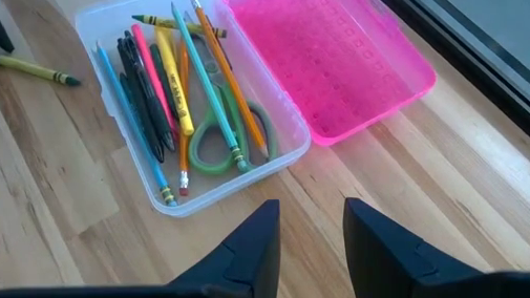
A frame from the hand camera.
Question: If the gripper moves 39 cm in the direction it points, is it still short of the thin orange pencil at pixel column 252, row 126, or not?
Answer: no

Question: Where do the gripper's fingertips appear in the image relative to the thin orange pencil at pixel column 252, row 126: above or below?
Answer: below

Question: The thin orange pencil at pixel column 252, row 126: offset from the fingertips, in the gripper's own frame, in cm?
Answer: 3.1 cm to the left, 2.6 cm down, 19.3 cm forward

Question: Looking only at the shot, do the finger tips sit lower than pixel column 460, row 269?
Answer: no

